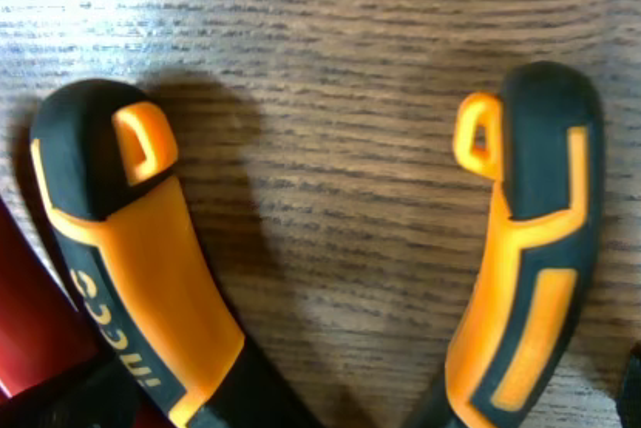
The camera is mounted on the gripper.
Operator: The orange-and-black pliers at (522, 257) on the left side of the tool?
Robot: no
